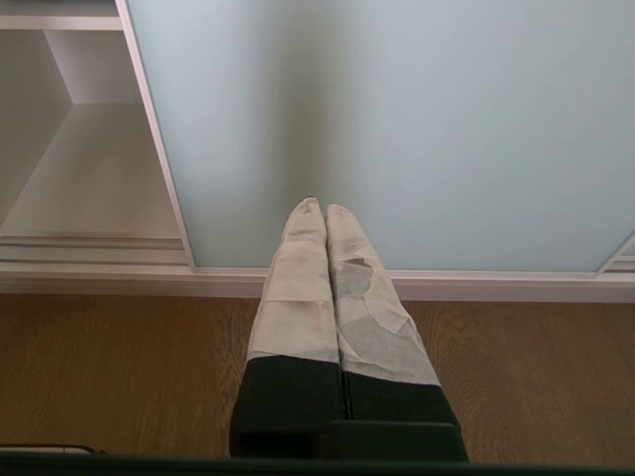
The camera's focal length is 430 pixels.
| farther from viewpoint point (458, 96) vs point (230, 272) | point (230, 272) |
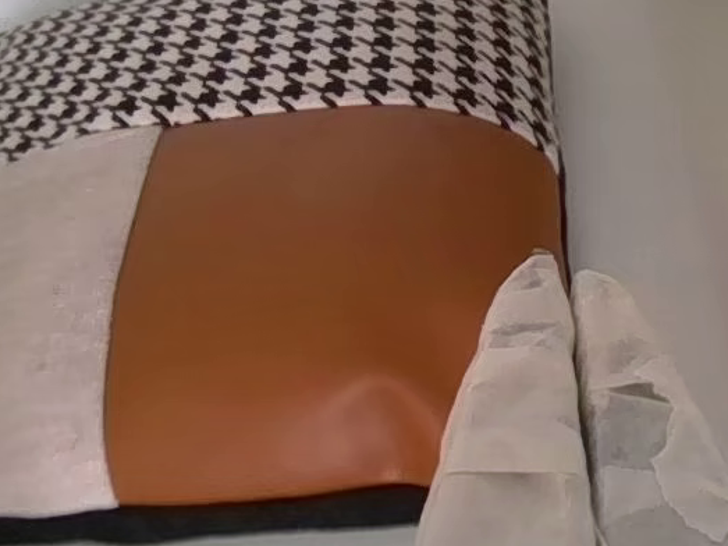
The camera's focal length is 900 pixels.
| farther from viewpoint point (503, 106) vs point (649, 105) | point (649, 105) |
